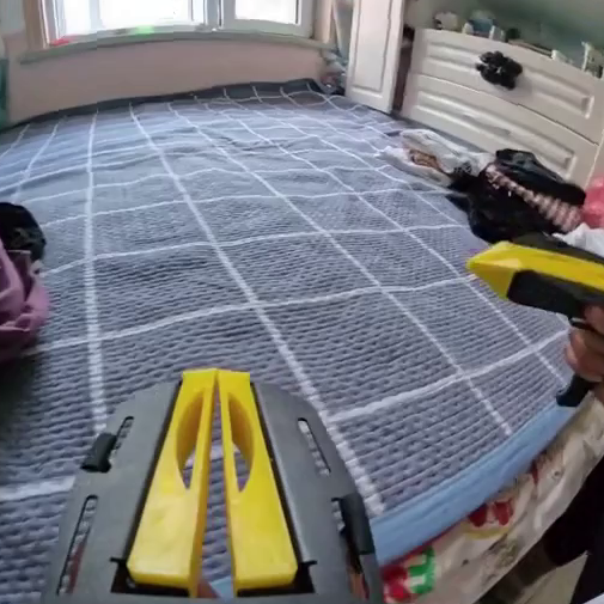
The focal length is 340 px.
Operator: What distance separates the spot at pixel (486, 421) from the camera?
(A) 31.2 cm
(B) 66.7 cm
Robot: (A) 31.2 cm
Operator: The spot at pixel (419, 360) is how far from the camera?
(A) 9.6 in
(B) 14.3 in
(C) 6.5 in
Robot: (B) 14.3 in
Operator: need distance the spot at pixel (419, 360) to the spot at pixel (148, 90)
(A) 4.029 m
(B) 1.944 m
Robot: (B) 1.944 m
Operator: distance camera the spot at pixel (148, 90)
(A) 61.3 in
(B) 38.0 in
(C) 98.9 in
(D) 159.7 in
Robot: (A) 61.3 in
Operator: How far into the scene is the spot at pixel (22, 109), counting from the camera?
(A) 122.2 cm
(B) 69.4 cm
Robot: (A) 122.2 cm
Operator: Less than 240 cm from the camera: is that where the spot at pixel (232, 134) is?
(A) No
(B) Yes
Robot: (B) Yes
